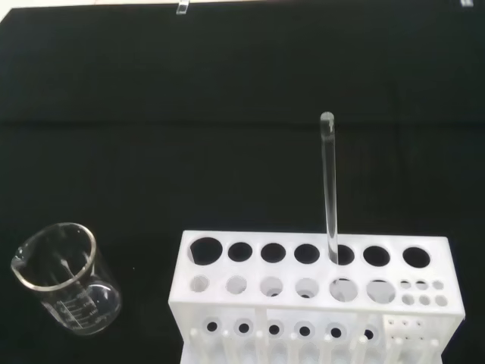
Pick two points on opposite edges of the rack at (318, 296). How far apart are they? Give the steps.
Actual size ≈ 22.5 cm
Edge pixels: (169, 296), (461, 296)
Apparent size = 461 - 169 = 292 px
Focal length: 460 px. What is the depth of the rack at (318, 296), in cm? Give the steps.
Distance = focal length × actual size / apparent size = 460 × 22.5 / 292 = 35.4 cm
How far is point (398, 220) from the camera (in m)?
0.517
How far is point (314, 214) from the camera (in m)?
0.530
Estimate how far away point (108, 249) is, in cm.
51.7
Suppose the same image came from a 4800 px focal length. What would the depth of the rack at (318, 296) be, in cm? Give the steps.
Distance = focal length × actual size / apparent size = 4800 × 22.5 / 292 = 369.9 cm
